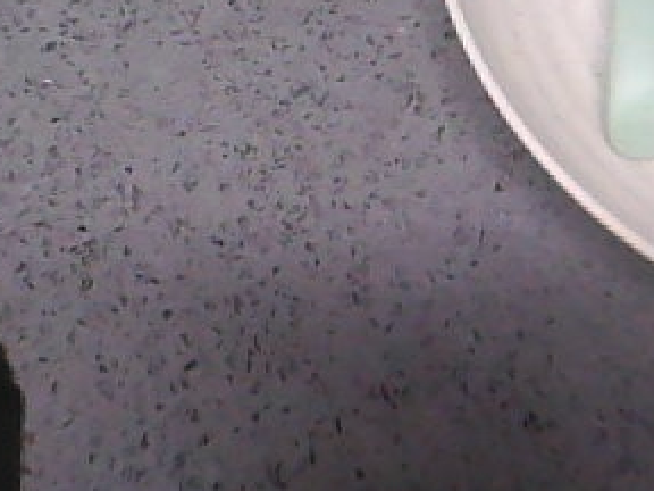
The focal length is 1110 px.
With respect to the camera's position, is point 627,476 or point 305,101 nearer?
point 627,476

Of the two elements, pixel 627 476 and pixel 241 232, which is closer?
pixel 627 476

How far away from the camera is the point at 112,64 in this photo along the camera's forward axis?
0.294 metres

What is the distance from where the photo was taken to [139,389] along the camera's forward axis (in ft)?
0.875

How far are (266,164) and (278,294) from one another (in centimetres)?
3.4

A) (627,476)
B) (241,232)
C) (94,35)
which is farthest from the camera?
(94,35)

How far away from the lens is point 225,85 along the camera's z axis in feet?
0.947

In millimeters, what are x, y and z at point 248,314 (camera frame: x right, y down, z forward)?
(-19, 16, 269)

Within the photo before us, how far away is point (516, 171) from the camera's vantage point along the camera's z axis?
27.3 cm

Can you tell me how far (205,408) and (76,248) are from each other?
52 millimetres

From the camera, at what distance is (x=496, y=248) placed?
0.878 feet

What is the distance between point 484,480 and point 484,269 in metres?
0.048

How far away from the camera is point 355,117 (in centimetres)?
28.2

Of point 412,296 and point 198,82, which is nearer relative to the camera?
point 412,296

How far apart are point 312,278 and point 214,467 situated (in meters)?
0.048

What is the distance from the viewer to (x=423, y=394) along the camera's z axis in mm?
259

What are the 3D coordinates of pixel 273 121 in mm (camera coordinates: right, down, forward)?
(-14, -32, 284)

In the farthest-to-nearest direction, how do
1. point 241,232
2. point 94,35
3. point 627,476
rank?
point 94,35 > point 241,232 > point 627,476

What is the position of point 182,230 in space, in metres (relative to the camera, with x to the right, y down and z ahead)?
(-0.036, -0.004, 0.277)

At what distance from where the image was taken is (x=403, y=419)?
258 millimetres

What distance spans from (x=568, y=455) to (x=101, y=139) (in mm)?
139

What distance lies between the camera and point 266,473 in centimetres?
25.8
